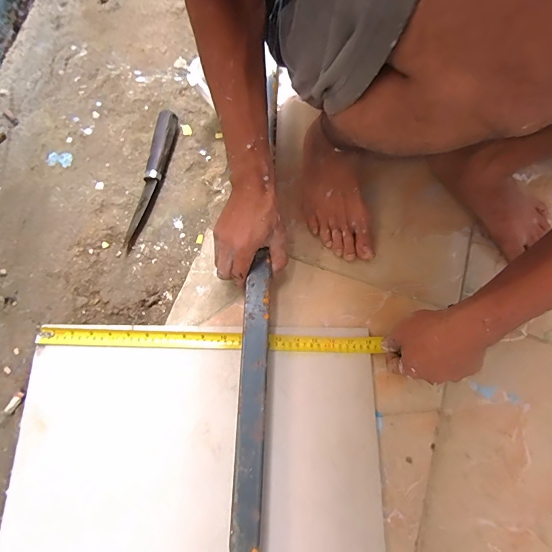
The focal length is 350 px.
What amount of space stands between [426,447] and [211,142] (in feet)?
1.872

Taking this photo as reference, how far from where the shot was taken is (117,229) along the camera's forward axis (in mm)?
550

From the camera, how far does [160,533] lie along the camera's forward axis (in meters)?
0.426

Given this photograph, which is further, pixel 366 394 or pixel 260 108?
pixel 366 394

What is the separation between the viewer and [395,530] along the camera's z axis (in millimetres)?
439

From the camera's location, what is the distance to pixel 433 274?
21.79 inches

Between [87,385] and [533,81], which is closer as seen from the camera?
[533,81]

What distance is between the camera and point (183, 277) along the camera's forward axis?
0.528m

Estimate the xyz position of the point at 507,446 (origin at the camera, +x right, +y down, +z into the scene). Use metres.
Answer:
(0.315, 0.232, 0.479)

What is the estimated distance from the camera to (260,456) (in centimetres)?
40.9

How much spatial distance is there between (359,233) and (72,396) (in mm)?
461

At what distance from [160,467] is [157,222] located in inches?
13.64

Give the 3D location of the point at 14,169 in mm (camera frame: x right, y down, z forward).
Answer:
(-438, -179, 590)

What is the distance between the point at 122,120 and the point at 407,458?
2.298 feet

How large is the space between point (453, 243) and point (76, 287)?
590 millimetres

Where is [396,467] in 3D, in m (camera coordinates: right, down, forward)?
(0.157, 0.250, 0.459)

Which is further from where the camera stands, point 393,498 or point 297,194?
point 297,194

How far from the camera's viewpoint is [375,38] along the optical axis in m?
0.199

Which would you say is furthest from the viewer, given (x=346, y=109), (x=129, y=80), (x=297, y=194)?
(x=129, y=80)

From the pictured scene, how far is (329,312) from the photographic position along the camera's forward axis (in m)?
0.520

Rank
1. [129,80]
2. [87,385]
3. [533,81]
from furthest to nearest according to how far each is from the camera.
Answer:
1. [129,80]
2. [87,385]
3. [533,81]

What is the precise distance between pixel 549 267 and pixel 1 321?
2.189ft

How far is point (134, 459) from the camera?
0.452m
